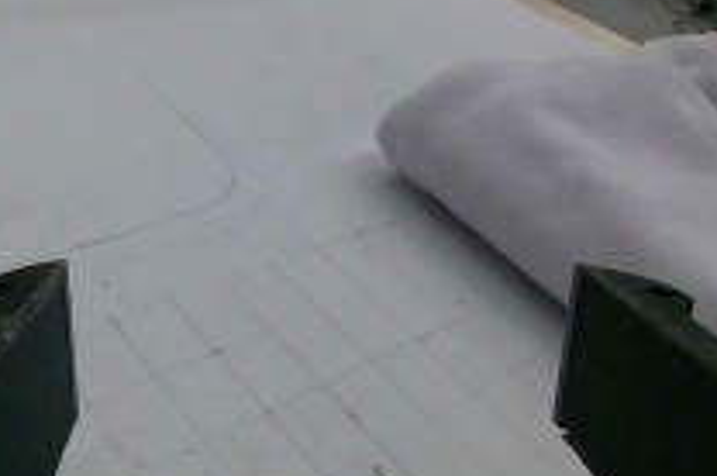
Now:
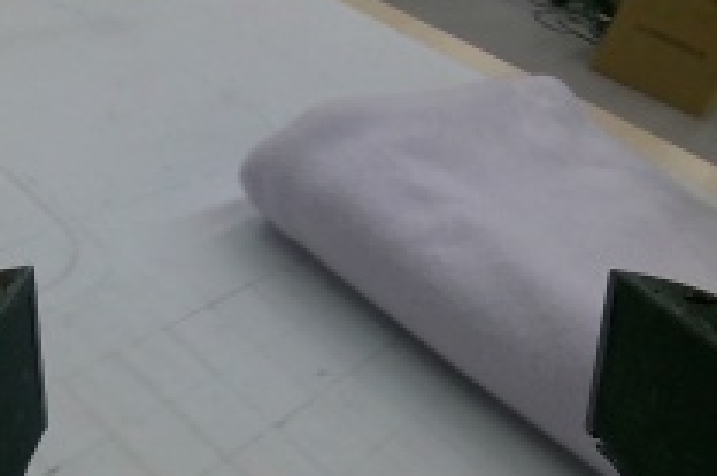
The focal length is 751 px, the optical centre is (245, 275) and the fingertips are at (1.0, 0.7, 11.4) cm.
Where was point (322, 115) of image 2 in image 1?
[457, 76]
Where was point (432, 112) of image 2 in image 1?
[580, 70]
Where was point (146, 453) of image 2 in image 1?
[300, 348]
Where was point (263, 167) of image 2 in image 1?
[395, 130]
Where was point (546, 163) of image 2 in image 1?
[689, 132]
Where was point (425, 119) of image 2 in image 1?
[567, 81]
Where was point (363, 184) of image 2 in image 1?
[492, 152]
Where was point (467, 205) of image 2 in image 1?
[602, 172]
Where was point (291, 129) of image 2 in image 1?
[425, 90]
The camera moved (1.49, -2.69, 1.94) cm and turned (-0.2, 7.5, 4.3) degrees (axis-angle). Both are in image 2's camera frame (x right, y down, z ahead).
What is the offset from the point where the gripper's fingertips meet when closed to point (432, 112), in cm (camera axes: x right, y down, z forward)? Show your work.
Same point in image 1: (580, 70)
Lens distortion: small
With the camera's turn undone = (580, 70) rotated by (0.2, -7.5, -4.3) degrees = (453, 57)
Parallax in y = 57 - 112 = -55 px
Pixels from centre = 57 - 275 = -218 px
Depth = (focal length × move down - pixels from centre × move ahead) / parallax = (751 × (-2.69) - (-218) × 1.94) / (-55) = (-2020.19 - (-422.92)) / (-55) = -1597.27 / (-55) = 29.0 cm
Right of the camera = (x - centre x) × depth / focal length = (432 - 245) × 29.0 / 751 = 7.2 cm
Down from the camera = (y - centre y) × depth / focal length = (112 - 275) × 29.0 / 751 = -6.3 cm
From the fingertips = (right, down, depth) - fingertips = (7.2, -6.3, 29.0) - (1.0, 0.7, 11.4) = (6.2, -7.0, 17.6) cm
Is that point where the fingertips would close? no
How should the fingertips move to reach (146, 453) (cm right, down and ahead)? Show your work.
Same point in image 1: (300, 348)
Lens distortion: small
With the camera's turn undone = (300, 348) rotated by (0.2, -7.5, -4.3) degrees = (207, 345)
Parallax in y = 345 - 453 = -108 px
Pixels from centre = 345 - 275 = 70 px
Depth = (focal length × move down - pixels from centre × move ahead) / parallax = (751 × (-2.69) - 70 × 1.94) / (-108) = (-2020.19 - 135.8) / (-108) = -2155.99 / (-108) = 20.0 cm
Right of the camera = (x - centre x) × depth / focal length = (146 - 245) × 20.0 / 751 = -2.6 cm
Down from the camera = (y - centre y) × depth / focal length = (453 - 275) × 20.0 / 751 = 4.7 cm
From the fingertips = (right, down, depth) - fingertips = (-2.6, 4.7, 20.0) - (1.0, 0.7, 11.4) = (-3.6, 4.0, 8.6) cm
Is that point where the fingertips would close? no
